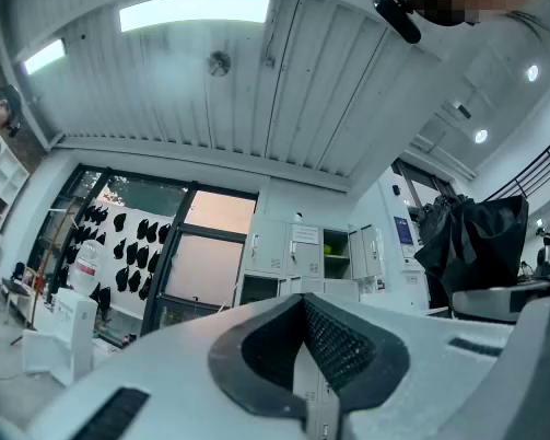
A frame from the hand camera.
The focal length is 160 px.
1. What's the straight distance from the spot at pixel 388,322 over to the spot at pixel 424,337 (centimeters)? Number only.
2.1
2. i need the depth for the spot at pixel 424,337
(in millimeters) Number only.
42
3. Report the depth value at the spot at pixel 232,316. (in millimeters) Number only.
82
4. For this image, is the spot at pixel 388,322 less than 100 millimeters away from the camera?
yes
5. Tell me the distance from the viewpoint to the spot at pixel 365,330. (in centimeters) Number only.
6.0
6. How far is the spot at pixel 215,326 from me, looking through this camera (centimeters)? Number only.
7.3
